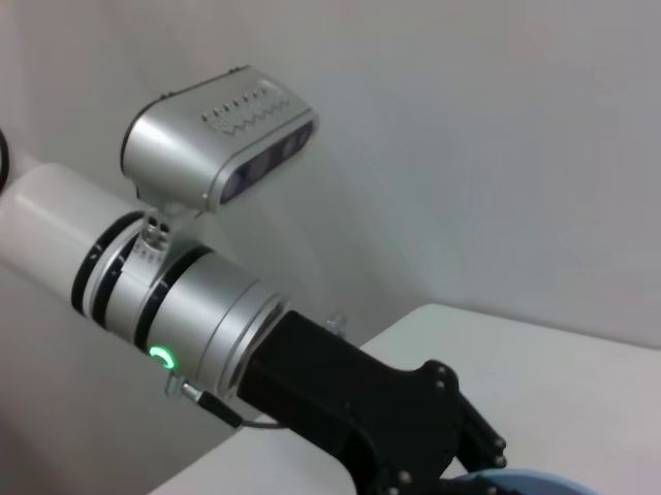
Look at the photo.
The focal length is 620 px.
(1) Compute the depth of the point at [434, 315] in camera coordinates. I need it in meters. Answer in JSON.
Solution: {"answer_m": 0.822}
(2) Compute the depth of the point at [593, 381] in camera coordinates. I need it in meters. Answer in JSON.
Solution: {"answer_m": 0.571}
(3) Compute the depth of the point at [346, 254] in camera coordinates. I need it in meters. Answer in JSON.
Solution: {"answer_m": 0.973}
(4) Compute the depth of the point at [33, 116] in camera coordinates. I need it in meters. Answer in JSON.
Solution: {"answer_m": 1.285}
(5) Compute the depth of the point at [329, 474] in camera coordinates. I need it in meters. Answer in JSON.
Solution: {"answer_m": 0.607}
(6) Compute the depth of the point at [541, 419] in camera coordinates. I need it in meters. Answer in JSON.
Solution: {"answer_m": 0.548}
